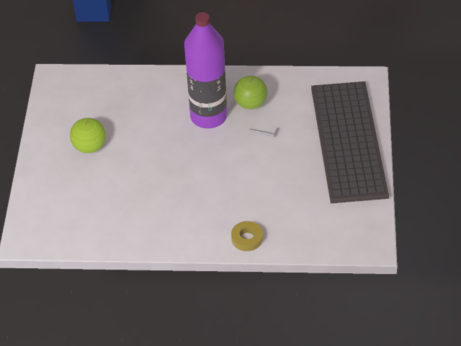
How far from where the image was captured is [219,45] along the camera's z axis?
2937 mm

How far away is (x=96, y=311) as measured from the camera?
12.134ft

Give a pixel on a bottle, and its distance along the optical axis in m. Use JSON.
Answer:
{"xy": [206, 74], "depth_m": 2.969}

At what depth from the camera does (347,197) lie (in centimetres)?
293.7

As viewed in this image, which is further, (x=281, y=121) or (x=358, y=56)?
(x=358, y=56)

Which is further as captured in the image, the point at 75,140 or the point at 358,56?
the point at 358,56

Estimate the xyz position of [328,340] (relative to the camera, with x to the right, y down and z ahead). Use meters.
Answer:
(0.265, 0.455, 3.612)

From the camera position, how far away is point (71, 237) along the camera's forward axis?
2.906 meters

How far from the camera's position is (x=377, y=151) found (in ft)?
9.912

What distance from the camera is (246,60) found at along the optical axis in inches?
170.35

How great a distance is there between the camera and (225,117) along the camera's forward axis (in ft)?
10.221

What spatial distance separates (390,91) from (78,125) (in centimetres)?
147.5

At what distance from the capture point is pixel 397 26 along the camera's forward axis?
441.1cm

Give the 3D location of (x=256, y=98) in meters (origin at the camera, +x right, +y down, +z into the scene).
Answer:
(0.059, -0.173, 3.089)

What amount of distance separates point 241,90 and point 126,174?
335 millimetres

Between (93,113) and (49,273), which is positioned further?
(49,273)

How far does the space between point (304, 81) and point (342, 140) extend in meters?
0.224

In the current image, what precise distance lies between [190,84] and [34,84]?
0.432 metres
